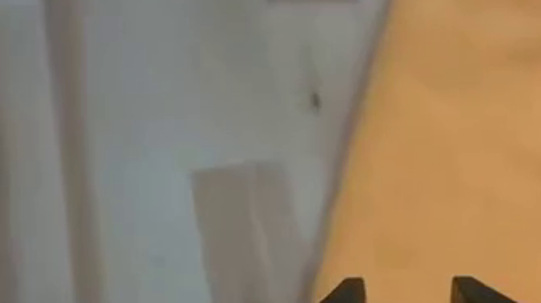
- farther from lens, point (165,55) or point (28,205): point (165,55)
- estimated depth of point (123,33) (inches): 8.9
- depth at point (462,166) (inches): 8.8
- point (118,26) z distance from camera (inches): 9.0
- distance from camera to point (301,266) (inches): 7.8
- Euclidean distance point (165,55) to point (123,33) (inches): 0.7
